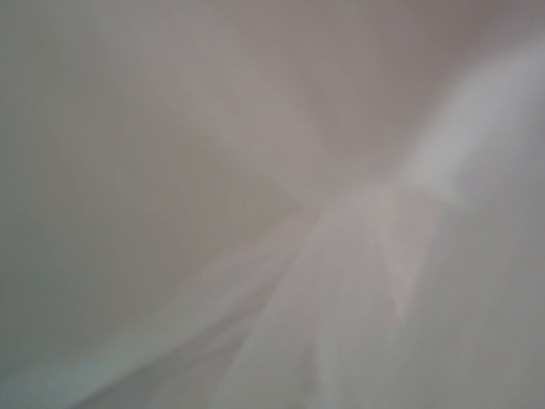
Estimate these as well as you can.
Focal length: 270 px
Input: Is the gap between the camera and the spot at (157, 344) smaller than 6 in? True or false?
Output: True
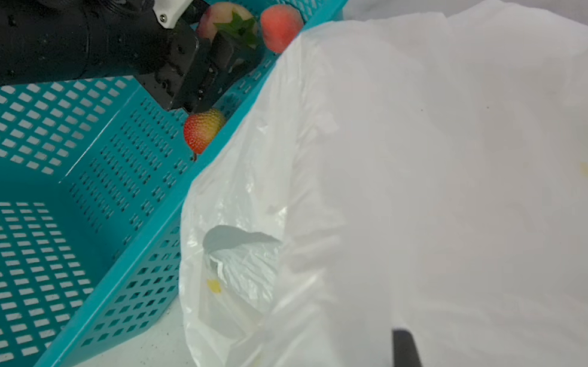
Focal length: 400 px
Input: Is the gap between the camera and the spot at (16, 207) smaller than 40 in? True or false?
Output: True
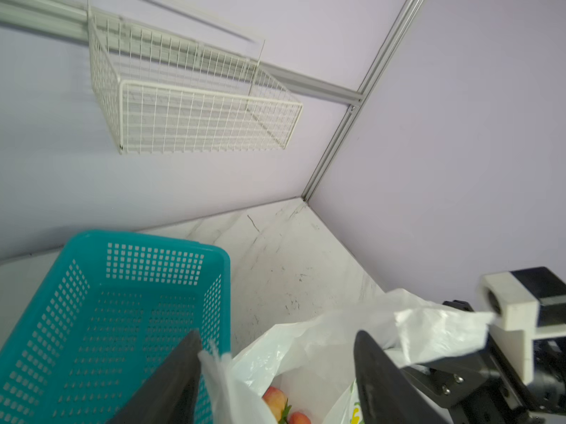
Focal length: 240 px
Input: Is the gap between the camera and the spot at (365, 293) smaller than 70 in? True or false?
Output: True
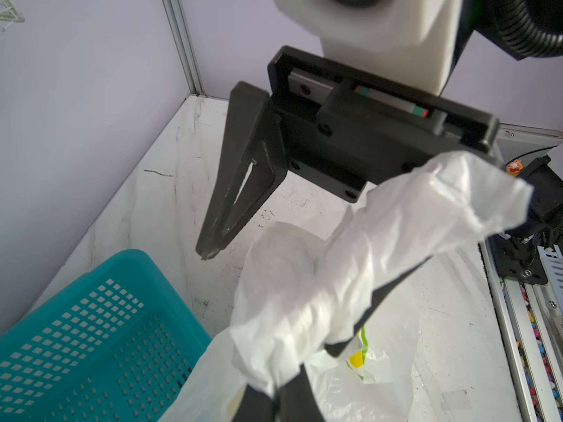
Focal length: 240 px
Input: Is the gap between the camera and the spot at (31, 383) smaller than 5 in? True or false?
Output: False
